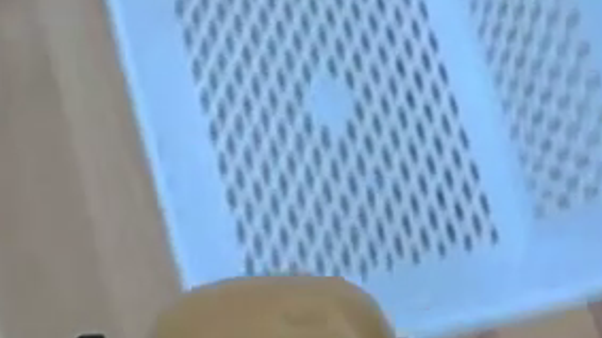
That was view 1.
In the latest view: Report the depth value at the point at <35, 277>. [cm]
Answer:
26.8 centimetres.
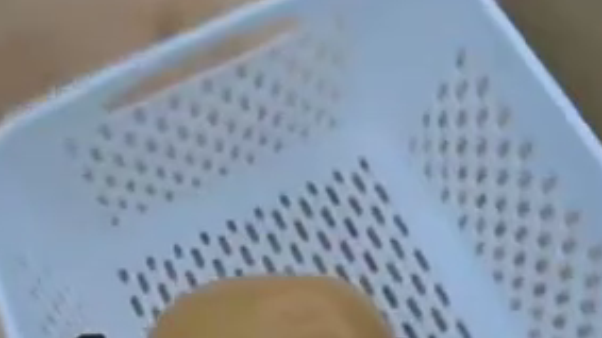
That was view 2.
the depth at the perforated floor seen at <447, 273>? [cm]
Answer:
24.7 centimetres.
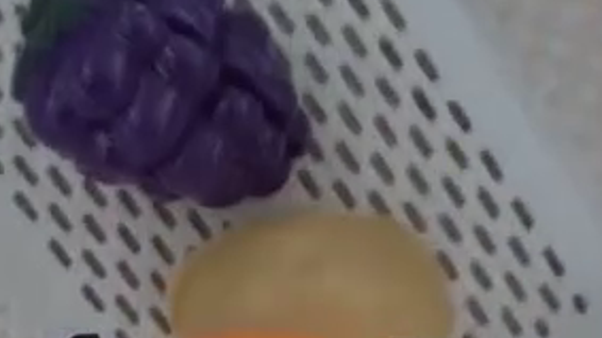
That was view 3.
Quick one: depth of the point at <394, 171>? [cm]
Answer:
17.3 centimetres.
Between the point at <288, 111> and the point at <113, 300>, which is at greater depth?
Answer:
The point at <113, 300>.
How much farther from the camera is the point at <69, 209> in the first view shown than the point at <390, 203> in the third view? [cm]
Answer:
10.3 centimetres.
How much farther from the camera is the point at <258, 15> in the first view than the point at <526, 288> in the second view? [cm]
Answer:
8.1 centimetres.
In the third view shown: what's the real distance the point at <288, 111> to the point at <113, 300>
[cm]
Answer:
6.6 centimetres.
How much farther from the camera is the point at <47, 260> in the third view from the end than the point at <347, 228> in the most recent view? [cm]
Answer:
10.0 centimetres.
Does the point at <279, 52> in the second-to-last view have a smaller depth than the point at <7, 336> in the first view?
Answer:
Yes.
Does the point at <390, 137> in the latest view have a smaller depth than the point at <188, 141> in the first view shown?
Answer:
Yes.
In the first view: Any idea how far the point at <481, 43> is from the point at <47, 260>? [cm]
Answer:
19.5 centimetres.
